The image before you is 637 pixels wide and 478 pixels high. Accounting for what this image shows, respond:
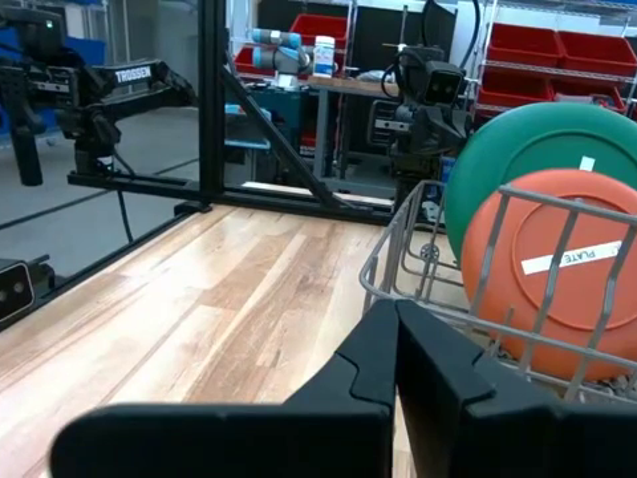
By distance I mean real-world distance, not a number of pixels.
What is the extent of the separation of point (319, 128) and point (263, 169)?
44.4cm

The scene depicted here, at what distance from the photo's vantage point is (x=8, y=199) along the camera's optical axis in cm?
303.5

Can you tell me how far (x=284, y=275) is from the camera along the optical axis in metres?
0.54

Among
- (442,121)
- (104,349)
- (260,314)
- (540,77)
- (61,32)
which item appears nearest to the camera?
(104,349)

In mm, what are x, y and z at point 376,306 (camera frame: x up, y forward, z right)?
(-16, 99, 14)

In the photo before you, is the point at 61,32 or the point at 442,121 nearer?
the point at 442,121

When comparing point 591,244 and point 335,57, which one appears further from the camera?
point 335,57

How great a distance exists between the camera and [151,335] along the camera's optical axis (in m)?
0.41

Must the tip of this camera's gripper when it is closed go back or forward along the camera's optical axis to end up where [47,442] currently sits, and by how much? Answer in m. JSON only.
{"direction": "forward", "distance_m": 0.183}

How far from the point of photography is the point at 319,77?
245.7cm

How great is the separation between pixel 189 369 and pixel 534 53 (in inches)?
143.89

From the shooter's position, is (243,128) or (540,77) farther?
(540,77)

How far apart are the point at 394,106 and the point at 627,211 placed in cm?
31.1

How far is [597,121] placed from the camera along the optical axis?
1.305 ft

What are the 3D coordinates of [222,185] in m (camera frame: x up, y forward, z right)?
(0.098, 0.800, -0.174)

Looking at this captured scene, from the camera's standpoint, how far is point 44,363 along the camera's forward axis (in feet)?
1.19

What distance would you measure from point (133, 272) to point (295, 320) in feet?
0.70

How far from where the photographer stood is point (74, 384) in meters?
0.34

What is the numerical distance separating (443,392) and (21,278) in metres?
0.45

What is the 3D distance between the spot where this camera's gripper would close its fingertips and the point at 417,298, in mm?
407

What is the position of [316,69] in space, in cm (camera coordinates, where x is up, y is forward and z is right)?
(98.9, 251.5, -0.7)

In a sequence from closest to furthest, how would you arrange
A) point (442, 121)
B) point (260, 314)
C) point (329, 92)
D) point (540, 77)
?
point (260, 314) < point (442, 121) < point (329, 92) < point (540, 77)

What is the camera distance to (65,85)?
73.3 cm

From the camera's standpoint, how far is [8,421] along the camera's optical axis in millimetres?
305

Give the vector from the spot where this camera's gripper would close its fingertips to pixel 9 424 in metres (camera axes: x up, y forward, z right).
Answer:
(-0.106, 0.197, -0.227)

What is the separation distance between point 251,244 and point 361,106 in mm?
2583

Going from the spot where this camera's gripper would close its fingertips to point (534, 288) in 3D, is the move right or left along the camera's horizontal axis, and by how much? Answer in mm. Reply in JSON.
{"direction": "right", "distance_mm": 144}
